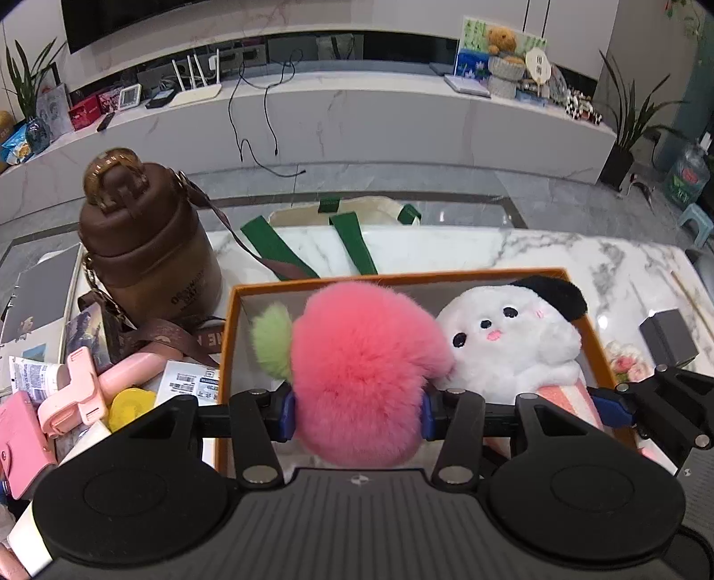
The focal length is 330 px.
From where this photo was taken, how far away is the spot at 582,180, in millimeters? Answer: 1280 millimeters.
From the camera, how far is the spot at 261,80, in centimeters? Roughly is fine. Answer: 102 centimeters.
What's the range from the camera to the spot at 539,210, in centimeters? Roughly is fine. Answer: 111 centimeters.
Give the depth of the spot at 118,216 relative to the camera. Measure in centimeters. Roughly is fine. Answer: 18 centimeters.
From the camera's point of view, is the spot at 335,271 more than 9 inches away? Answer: Yep.
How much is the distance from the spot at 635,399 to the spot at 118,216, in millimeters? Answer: 331 millimeters.
